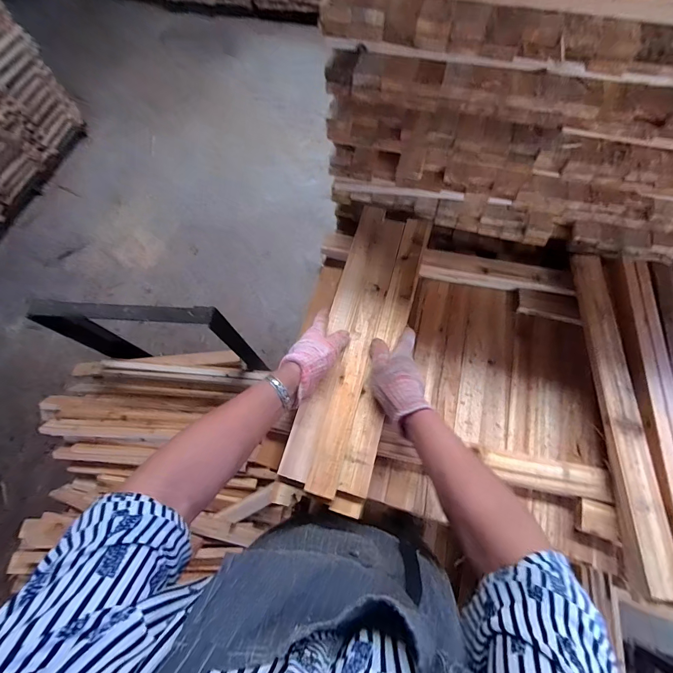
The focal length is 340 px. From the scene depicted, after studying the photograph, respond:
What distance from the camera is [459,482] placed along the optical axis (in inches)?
14.57

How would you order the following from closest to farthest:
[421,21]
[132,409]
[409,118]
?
1. [421,21]
2. [409,118]
3. [132,409]

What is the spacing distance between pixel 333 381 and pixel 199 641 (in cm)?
35.2

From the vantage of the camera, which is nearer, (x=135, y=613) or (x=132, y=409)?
(x=135, y=613)

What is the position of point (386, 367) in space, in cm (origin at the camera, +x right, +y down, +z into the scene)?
(7.1, 4.4, 48.8)

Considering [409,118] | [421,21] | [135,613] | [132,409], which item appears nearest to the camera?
[135,613]

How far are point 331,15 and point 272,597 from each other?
2.079 feet

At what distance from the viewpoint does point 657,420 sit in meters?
0.483

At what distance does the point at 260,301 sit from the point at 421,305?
6.298ft

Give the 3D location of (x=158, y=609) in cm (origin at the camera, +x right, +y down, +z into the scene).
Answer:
(-12.7, 19.5, 24.4)

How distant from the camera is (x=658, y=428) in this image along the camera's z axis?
1.569 ft

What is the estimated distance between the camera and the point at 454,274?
2.153 feet

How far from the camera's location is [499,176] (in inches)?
22.86

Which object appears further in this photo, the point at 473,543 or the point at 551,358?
the point at 551,358

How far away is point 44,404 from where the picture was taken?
0.980 m

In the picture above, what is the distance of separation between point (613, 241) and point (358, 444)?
0.582m

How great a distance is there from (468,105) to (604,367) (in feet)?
1.432

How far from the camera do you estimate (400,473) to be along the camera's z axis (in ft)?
1.758

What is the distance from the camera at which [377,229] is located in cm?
64.7

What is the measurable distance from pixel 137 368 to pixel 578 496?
1122 mm

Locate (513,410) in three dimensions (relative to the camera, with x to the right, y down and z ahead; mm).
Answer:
(294, 123, 571)

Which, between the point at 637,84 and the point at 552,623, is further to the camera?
the point at 637,84

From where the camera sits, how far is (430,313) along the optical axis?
64.8 centimetres
